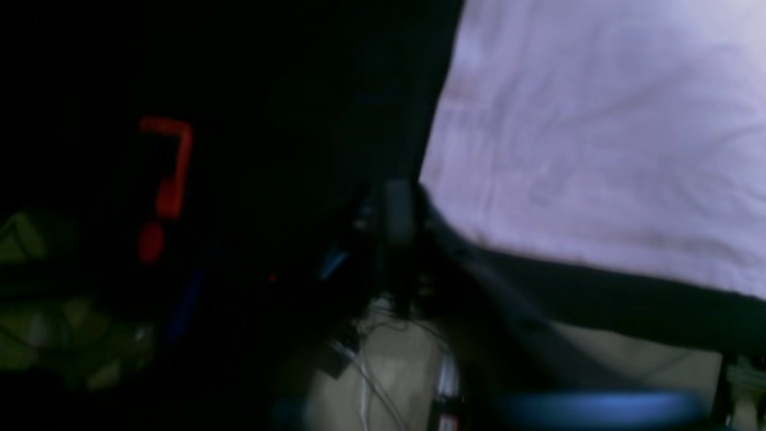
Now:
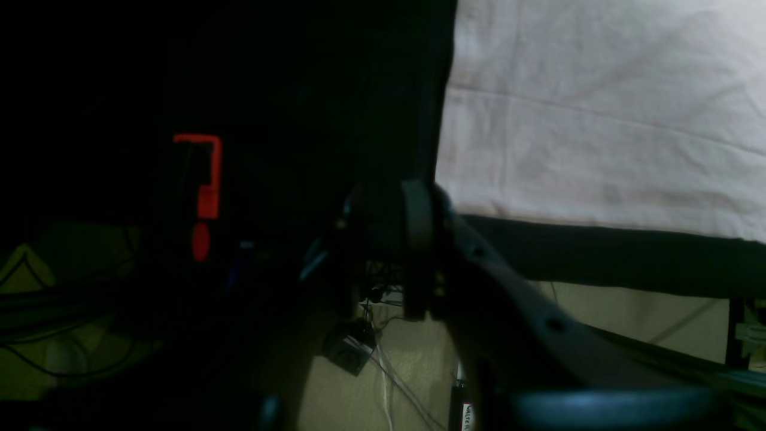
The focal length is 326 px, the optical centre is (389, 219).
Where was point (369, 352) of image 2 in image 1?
[351, 357]
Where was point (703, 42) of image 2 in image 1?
[722, 78]
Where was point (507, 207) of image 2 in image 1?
[490, 236]
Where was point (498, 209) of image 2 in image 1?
[479, 237]
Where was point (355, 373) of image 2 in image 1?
[335, 377]
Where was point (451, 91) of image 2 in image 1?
[445, 99]
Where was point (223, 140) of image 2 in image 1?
[194, 132]
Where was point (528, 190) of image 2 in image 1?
[514, 218]
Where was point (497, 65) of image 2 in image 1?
[497, 80]
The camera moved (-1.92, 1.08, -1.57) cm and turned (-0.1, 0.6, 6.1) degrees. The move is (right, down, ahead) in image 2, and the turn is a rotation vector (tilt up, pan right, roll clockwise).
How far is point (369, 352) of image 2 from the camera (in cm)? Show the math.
In image 1: (351, 357)
Lens distortion: small
With the camera's turn undone = (351, 357) rotated by (0.1, -0.6, -6.1) degrees = (362, 360)
Shift in y = 360 - 352 = 8 px, too small to triangulate
Depth ≈ 93.7 cm
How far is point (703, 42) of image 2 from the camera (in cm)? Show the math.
In image 1: (722, 78)
Lens distortion: too large to triangulate
Depth ≈ 26.8 cm
